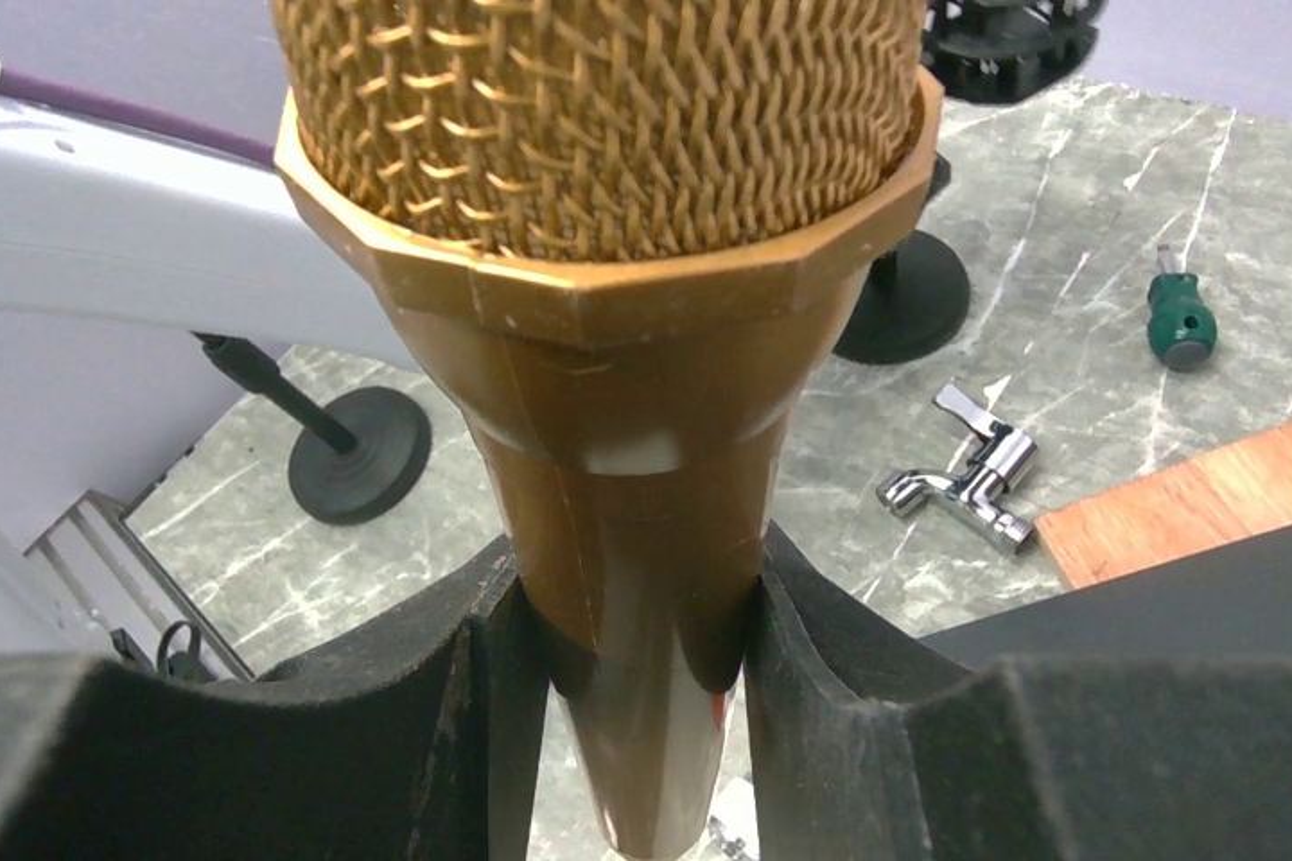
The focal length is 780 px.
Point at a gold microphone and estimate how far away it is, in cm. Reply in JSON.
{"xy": [609, 180], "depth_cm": 5.3}
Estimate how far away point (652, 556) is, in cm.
8.7
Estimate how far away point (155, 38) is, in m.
0.523
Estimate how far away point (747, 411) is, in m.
0.070
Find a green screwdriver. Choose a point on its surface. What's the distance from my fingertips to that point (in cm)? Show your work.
Where the fingertips would meet: pixel (647, 525), depth: about 14.9 cm
Green screwdriver: pixel (1185, 330), depth: about 43.8 cm
Ahead = object depth - fingertip depth = 43.8 - 14.9 = 28.9 cm
Right of the fingertips: about 29.3 cm
Down from the fingertips: about -7.3 cm
Straight-line distance = sqrt(ahead^2 + right^2 + down^2) = sqrt(28.9^2 + 29.3^2 + (-7.3)^2) = 41.8 cm
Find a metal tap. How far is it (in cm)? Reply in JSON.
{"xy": [998, 461], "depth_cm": 43.4}
